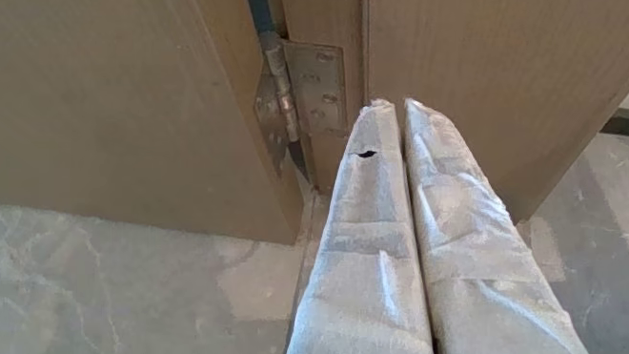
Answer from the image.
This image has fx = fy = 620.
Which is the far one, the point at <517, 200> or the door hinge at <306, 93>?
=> the point at <517, 200>
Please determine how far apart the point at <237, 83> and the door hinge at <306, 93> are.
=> about 12.9 cm
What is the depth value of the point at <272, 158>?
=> about 53.0 cm
